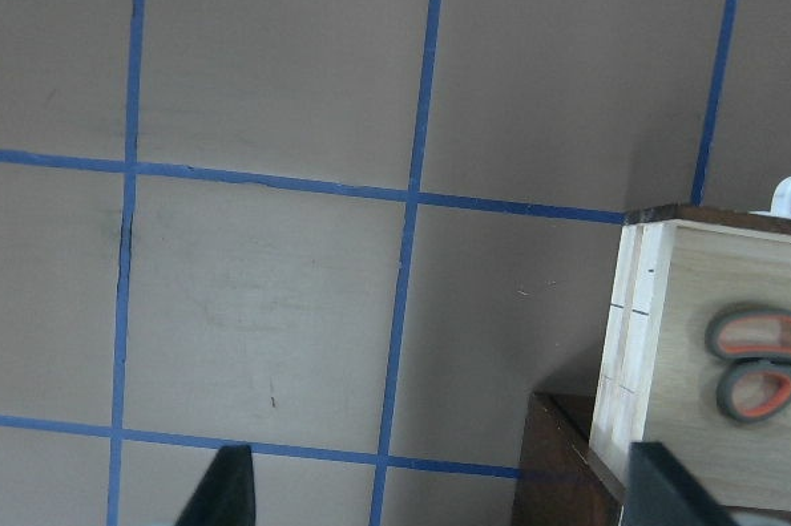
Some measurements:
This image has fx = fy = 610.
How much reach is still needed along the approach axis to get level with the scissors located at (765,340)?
Around 25.0 cm.
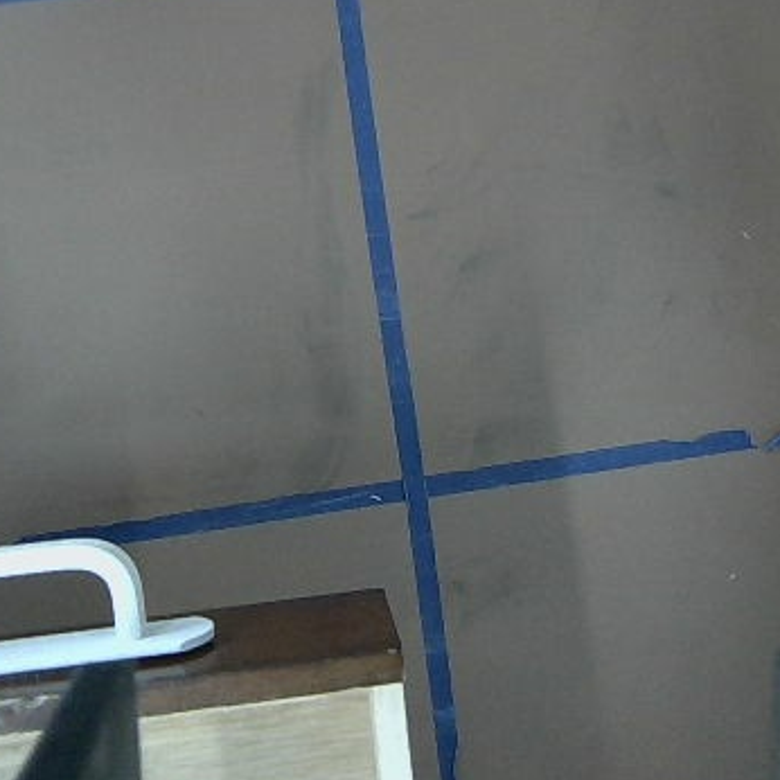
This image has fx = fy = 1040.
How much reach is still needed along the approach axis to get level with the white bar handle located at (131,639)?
Around 14.6 cm.
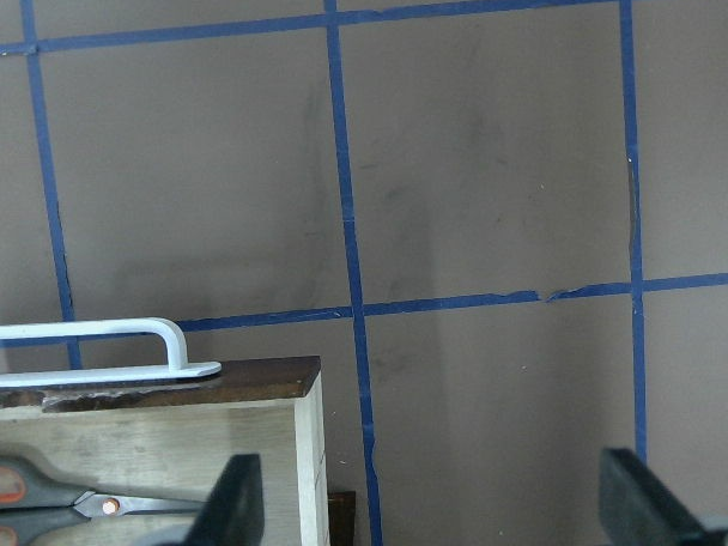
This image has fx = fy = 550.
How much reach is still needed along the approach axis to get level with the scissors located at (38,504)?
Around 18.3 cm.
